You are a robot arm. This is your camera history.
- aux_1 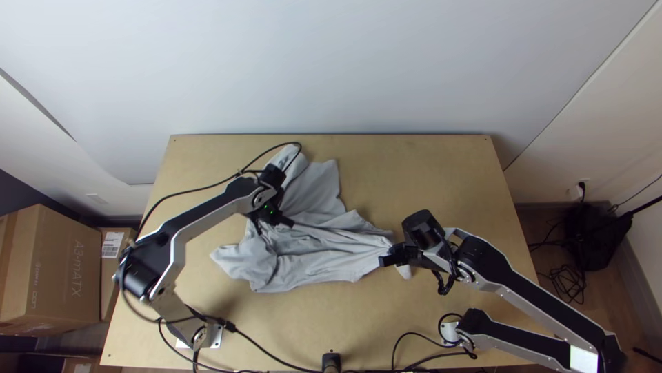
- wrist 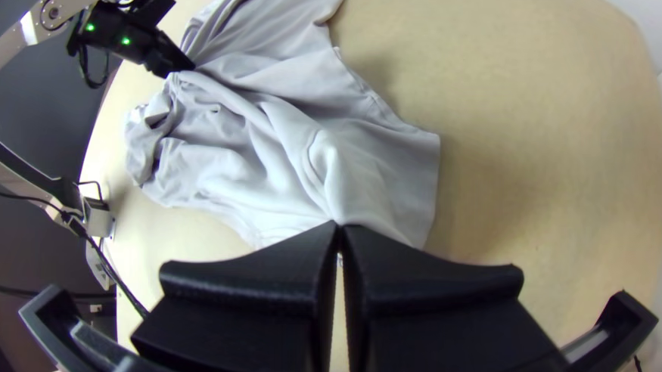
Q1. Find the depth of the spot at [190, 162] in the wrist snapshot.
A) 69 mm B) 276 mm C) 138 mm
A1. B)

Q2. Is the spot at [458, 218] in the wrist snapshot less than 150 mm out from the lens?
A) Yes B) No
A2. B)

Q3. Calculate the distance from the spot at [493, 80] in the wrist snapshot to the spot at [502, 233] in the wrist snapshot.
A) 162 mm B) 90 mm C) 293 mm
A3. A)

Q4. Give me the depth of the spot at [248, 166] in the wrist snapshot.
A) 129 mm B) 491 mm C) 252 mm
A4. C)

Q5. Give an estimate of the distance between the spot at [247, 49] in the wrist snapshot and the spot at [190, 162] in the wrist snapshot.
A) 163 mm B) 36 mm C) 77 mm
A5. A)

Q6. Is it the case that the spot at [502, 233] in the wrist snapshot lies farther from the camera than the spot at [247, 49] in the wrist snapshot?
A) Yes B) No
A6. B)

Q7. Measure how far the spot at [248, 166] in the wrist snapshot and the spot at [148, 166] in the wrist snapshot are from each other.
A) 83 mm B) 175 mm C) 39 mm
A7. B)

